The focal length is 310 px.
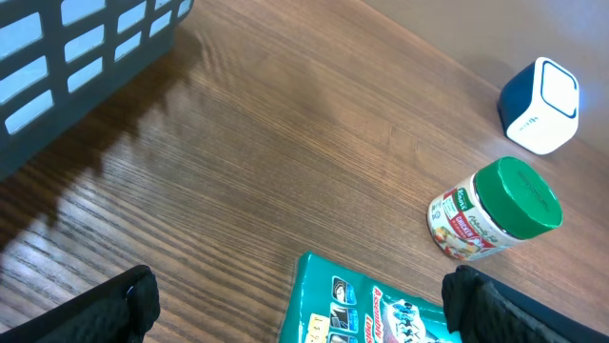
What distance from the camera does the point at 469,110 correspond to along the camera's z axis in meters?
0.473

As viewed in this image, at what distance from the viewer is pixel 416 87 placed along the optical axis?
43.8 cm

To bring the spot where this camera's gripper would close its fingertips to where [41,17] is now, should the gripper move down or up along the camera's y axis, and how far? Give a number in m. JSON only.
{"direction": "up", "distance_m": 0.096}

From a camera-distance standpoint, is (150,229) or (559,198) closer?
(150,229)

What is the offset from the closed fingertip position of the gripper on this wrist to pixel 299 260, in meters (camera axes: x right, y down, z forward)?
(-0.003, 0.027, 0.117)

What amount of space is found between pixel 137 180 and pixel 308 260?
0.125 metres

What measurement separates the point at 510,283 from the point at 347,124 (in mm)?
225

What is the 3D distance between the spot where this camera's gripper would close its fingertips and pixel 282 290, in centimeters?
11.9

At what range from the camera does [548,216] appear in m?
0.232

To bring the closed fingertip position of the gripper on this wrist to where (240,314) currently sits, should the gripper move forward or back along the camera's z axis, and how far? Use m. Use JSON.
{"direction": "forward", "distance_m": 0.091}

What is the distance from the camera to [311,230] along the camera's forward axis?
0.785 ft

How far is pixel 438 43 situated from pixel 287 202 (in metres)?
0.474

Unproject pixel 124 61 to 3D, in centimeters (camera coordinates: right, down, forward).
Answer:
(-12.3, -7.5, 20.7)

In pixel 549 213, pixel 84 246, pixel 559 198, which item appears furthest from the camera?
pixel 559 198

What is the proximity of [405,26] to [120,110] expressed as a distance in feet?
1.629

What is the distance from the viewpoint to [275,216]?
232 mm

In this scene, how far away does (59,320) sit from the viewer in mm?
61

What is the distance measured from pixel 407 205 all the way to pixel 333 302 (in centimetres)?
14.2

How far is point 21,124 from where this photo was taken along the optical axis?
150 mm

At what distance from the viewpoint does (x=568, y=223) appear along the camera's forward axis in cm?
41.3

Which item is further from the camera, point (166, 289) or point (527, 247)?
point (527, 247)

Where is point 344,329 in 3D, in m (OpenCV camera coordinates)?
(0.024, 0.095, 0.186)

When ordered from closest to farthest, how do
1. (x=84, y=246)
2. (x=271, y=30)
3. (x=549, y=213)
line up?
(x=84, y=246), (x=549, y=213), (x=271, y=30)

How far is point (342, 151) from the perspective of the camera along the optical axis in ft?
0.987

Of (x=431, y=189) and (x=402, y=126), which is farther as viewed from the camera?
(x=402, y=126)

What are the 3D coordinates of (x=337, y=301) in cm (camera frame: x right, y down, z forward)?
(2.0, 8.1, 19.5)

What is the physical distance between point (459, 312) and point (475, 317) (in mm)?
10
